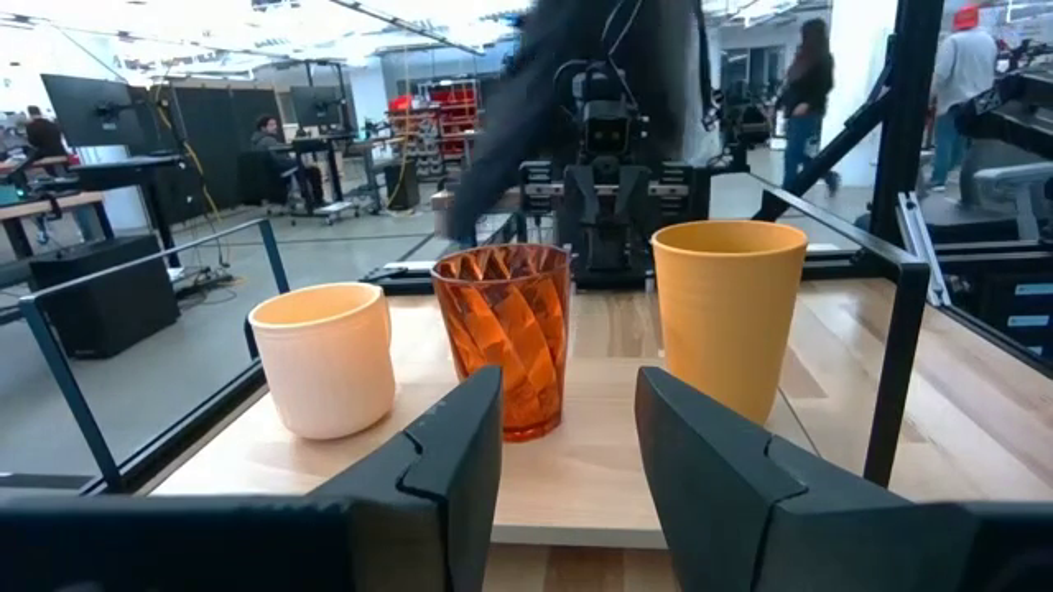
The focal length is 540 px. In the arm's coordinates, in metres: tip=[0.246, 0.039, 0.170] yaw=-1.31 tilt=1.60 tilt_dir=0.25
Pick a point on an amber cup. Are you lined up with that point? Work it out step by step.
Amber cup: at (502, 285)
Going straight down, the gripper lands: below the image
Error right in the image ≈ -0.029 m
Error up in the image ≈ 0.202 m
Image right, in the arm's axes = (cos(yaw), sin(yaw)) = (cos(-1.31), sin(-1.31)) = (0.258, -0.966)
Image up, in the arm's axes = (-sin(yaw), cos(yaw)) = (0.966, 0.258)
Move = error right × image right + error up × image up = -0.029 × (0.258, -0.966) + 0.202 × (0.966, 0.258) = (0.188, 0.080) m
New position = tip + move = (0.246, 0.039) + (0.188, 0.080) = (0.434, 0.119) m
Distance to move = √(0.188² + 0.080²) = 0.204 m
Lined up (within 0.02 m)? 0.204 ≥ 0.02, so no
